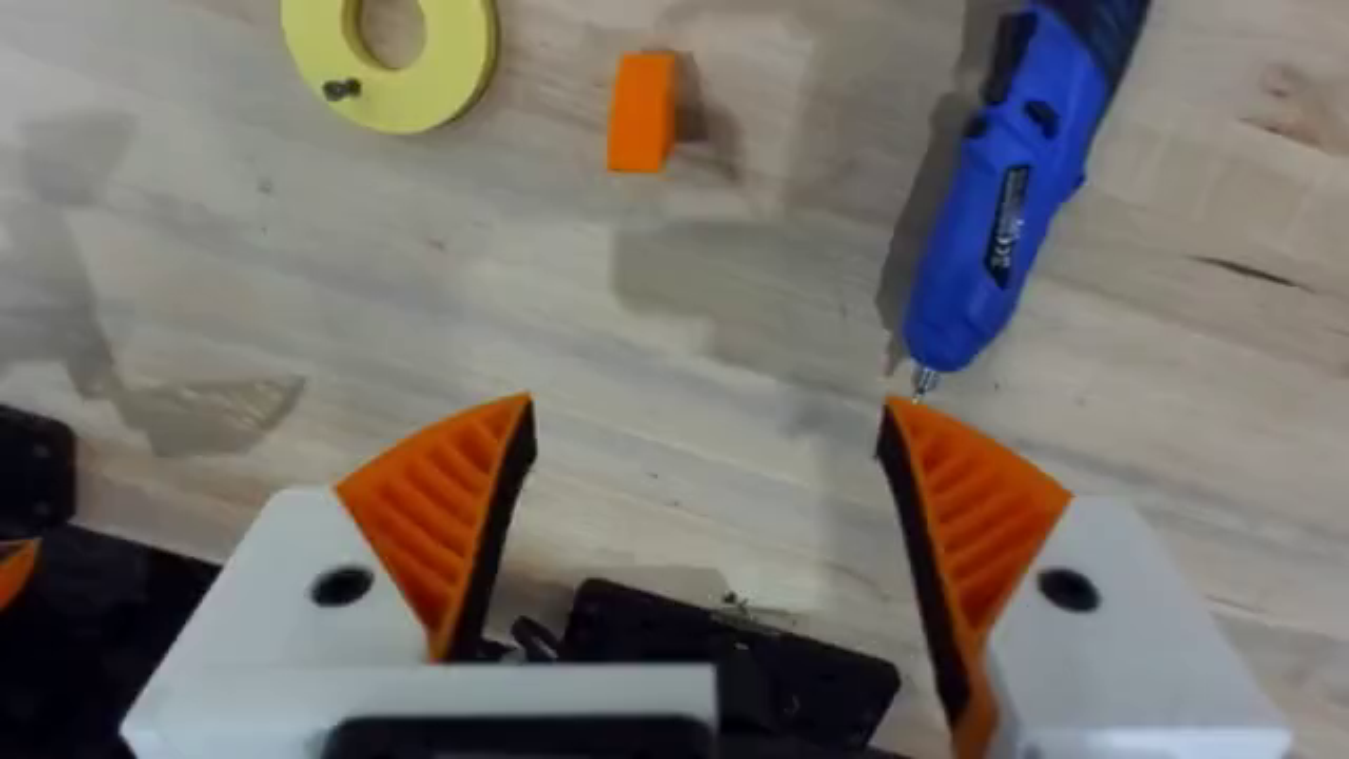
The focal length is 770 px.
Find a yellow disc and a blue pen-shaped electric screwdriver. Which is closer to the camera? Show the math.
Yellow disc: pixel (395, 102), depth ≈ 34.0 cm
Blue pen-shaped electric screwdriver: pixel (1069, 39), depth ≈ 29.8 cm
Comparison: 29.8 < 34.0
Answer: blue pen-shaped electric screwdriver
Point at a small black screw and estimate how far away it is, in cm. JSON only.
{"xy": [340, 87], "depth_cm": 32.8}
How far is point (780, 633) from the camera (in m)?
0.462
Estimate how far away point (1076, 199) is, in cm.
35.7
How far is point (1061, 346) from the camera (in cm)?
38.6
